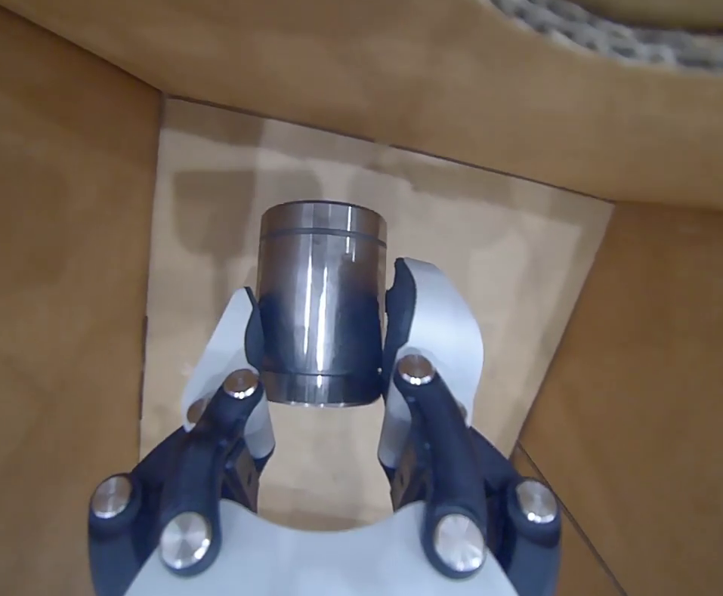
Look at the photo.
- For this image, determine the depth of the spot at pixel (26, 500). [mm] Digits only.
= 113
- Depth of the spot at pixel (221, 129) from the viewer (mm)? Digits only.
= 156
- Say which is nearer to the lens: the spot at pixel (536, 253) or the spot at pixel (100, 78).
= spot at pixel (100, 78)
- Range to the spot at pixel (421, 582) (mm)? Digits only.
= 55
